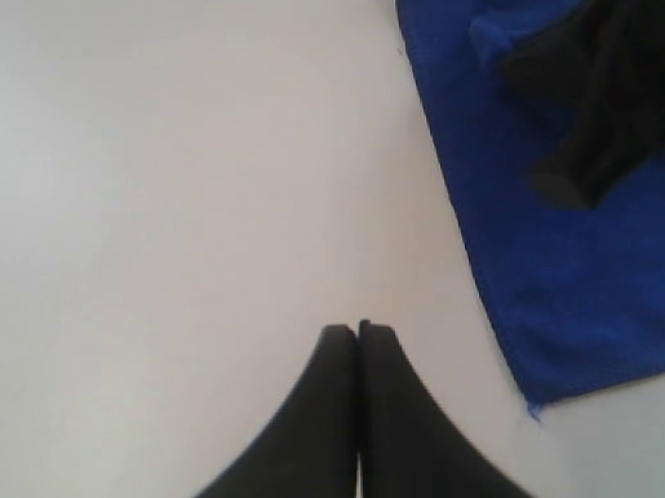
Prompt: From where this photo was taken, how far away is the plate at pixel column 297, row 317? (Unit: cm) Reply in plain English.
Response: I can't find the plate in this picture.

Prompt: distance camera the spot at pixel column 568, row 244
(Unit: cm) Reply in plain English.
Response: It's about 33.6 cm away.

